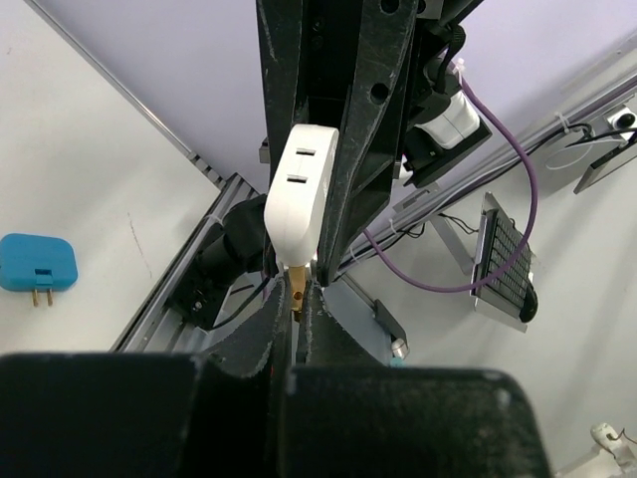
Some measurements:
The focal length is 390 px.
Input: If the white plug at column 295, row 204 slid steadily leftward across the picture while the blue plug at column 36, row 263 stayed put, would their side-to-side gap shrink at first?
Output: yes
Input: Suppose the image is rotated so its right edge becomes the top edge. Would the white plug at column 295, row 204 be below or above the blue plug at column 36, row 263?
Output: above
